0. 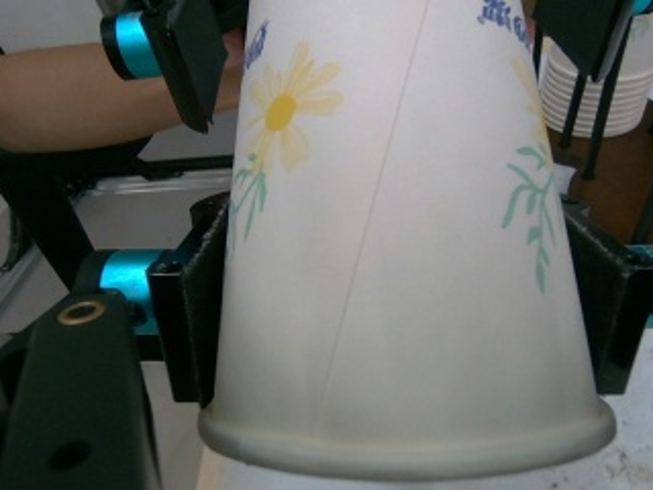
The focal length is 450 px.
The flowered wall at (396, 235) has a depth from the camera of 2.4 inches.
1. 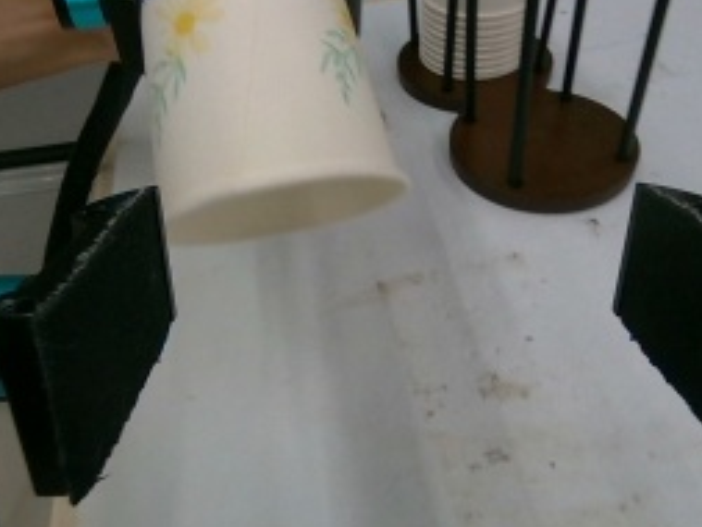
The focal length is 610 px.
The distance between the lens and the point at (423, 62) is 16.4 inches.
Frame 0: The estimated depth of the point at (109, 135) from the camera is 14.4 inches.
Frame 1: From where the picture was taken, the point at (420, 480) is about 9.1 inches away.
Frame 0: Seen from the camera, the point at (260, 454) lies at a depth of 2.4 inches.
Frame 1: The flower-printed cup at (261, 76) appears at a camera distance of 5.3 inches.
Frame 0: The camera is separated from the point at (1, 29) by 75.8 inches.
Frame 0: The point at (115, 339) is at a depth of 2.5 inches.
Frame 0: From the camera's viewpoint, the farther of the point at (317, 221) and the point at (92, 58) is the point at (92, 58).
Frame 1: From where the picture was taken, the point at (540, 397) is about 9.8 inches away.
